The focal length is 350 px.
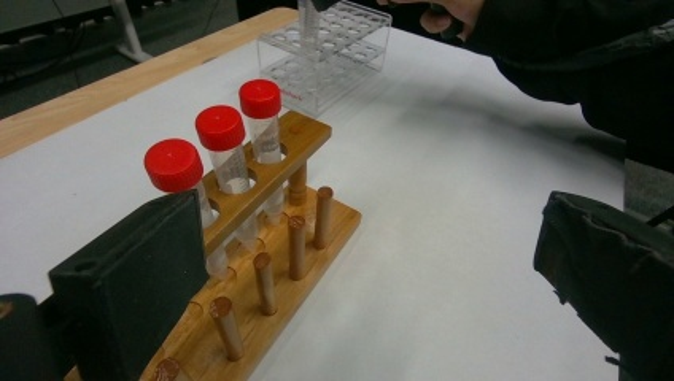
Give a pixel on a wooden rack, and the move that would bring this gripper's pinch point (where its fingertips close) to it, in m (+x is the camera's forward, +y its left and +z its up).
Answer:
(263, 262), offset (0.061, 0.047, -0.029)

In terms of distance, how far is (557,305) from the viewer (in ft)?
0.814

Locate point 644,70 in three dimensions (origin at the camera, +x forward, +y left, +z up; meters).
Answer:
(0.297, -0.266, 0.104)

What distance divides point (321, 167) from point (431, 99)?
19.2 cm

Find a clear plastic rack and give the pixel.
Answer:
(334, 48)

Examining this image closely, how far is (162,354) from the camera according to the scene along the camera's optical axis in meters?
0.193

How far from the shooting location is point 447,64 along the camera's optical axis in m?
0.505

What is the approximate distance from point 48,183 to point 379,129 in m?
0.313

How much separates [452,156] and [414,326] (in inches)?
7.56

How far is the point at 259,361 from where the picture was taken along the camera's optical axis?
0.675 ft

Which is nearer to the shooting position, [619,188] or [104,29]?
[619,188]

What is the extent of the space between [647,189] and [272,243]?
5.258ft

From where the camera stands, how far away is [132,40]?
1572mm

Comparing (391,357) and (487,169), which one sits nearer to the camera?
(391,357)

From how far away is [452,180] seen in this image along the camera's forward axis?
1.092 ft

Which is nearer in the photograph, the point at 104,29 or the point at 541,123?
the point at 541,123

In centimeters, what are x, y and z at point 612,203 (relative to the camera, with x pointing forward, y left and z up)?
(32.5, -26.1, -1.2)

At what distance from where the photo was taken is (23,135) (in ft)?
1.188

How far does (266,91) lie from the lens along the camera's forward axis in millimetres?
174
